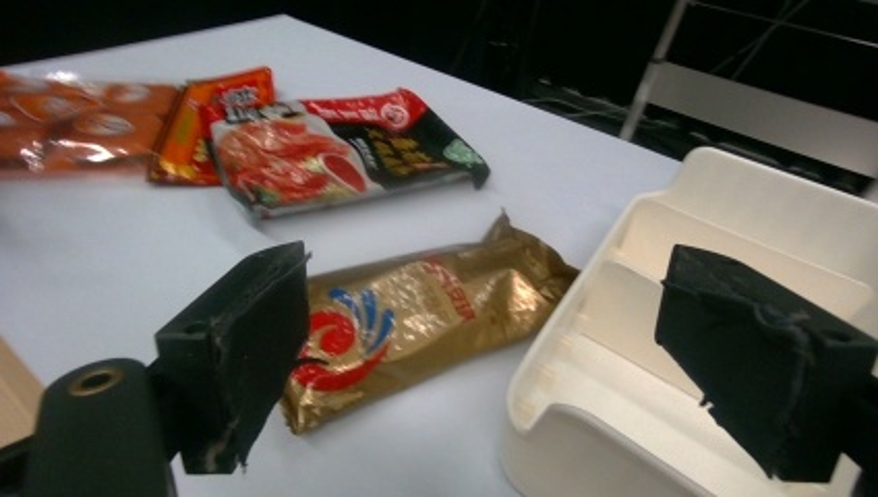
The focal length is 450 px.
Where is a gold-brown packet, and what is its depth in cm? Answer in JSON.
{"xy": [415, 311], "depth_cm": 24.2}
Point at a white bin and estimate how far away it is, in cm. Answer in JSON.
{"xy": [611, 433], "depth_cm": 13.4}
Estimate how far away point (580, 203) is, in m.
0.39
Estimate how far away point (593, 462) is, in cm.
14.8
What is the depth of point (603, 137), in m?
0.49
